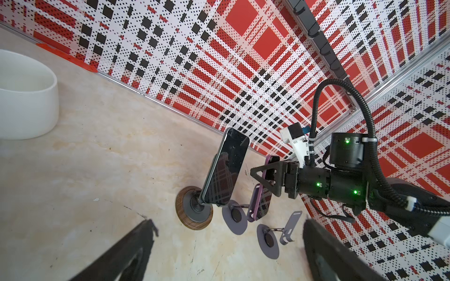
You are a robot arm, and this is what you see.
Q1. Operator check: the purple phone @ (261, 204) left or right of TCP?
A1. right

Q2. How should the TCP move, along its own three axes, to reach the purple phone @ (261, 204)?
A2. right by 0.082 m, then down by 0.208 m, then forward by 0.203 m

